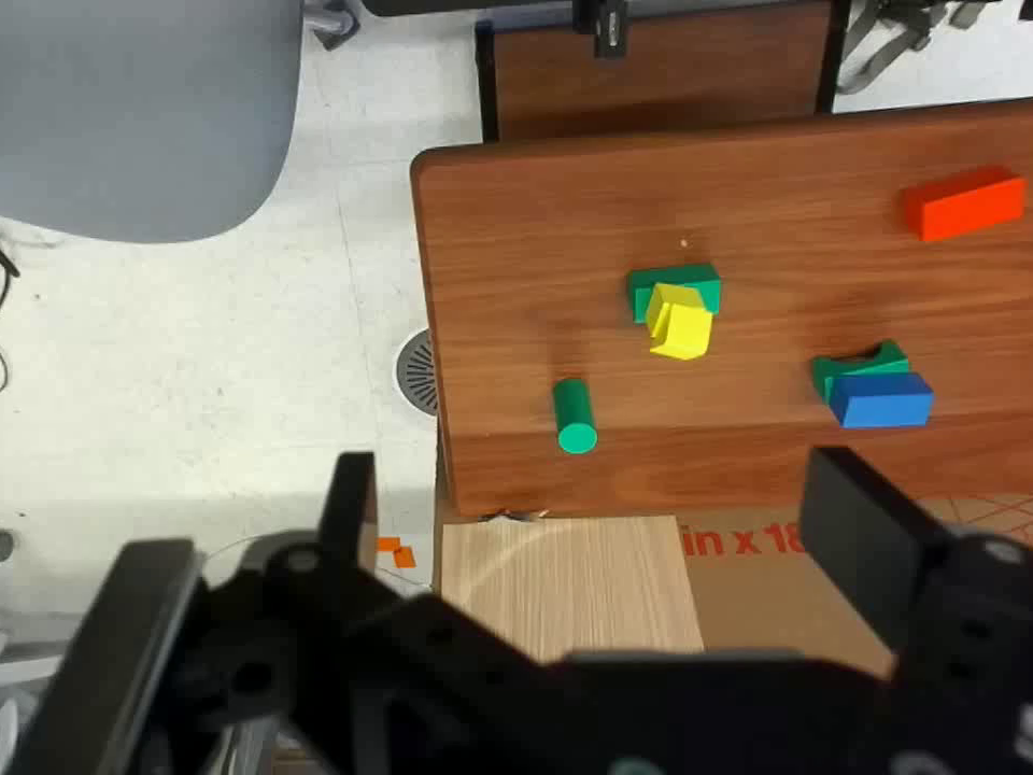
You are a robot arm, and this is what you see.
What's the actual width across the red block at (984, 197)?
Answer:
1.5 in
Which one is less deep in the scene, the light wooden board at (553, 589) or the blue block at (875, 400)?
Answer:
The blue block
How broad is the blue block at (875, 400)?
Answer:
1.6 in
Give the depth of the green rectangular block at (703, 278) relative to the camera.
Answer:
22.5 in
